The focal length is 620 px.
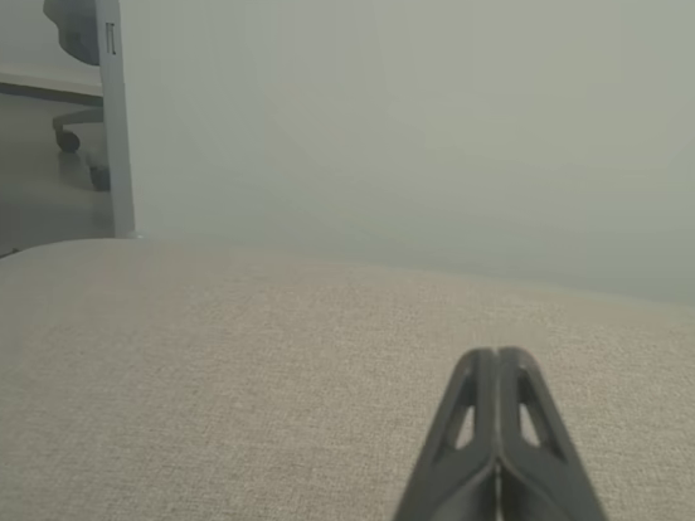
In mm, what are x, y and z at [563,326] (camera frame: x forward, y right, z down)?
(442, 160, 49)

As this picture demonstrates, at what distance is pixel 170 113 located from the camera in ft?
2.841

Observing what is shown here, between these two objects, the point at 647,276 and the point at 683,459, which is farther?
the point at 647,276

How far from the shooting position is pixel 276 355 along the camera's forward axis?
15.29 inches

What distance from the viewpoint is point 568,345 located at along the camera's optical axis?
0.409 meters

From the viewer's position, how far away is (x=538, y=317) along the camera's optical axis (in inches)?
17.86

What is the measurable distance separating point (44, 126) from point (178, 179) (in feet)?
6.433

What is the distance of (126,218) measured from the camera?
94.1 centimetres

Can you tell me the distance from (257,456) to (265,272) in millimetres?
225

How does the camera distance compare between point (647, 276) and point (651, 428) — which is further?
point (647, 276)

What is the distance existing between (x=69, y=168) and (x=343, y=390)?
2056mm

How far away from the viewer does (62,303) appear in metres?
0.451

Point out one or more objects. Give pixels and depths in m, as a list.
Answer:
- pale wall panel [508,57]: 0.751 m
- gray cloth table [77,447]: 0.312 m

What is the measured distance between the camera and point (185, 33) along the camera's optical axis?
0.825 meters

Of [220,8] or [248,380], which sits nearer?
[248,380]

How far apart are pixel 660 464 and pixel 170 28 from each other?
0.750 metres

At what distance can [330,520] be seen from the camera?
0.872 feet

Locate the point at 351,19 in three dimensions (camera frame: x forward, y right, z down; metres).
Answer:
(0.775, 0.009, -0.283)
